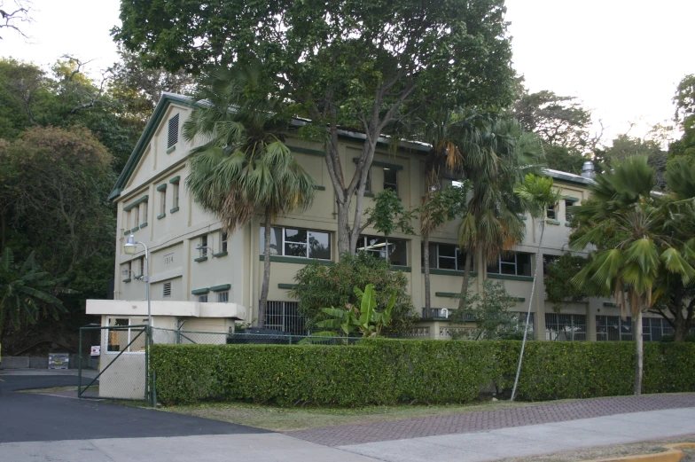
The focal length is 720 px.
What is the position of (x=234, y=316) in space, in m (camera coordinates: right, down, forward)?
(-3.18, 2.40, 20.20)

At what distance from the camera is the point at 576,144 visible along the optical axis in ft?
174

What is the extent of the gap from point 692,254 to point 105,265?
29547mm

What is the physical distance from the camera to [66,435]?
11.4 metres

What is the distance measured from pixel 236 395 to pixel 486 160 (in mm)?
13632

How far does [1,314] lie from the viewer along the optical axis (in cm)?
3406

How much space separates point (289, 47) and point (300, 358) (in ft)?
32.1

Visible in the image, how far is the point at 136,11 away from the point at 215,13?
251cm

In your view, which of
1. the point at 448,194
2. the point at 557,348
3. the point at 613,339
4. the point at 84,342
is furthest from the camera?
the point at 84,342

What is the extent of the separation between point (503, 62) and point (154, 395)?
14491 millimetres

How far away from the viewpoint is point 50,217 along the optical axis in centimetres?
3806

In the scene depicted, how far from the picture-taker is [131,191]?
34.0m

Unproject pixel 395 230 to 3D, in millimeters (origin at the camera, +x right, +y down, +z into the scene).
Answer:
(1802, -33, 26766)

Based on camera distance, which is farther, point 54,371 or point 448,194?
point 54,371

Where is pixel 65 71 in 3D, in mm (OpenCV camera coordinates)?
(-18723, -10581, 47594)

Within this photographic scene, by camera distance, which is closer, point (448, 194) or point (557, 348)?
point (557, 348)

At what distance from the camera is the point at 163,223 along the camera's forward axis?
30.7 m

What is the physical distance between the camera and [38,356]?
129ft

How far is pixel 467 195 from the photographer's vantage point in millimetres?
27875

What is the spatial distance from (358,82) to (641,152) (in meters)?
32.3

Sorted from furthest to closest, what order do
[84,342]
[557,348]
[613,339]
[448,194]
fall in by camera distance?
1. [84,342]
2. [613,339]
3. [448,194]
4. [557,348]

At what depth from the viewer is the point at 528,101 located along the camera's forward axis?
5200 cm

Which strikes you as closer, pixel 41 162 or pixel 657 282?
pixel 657 282
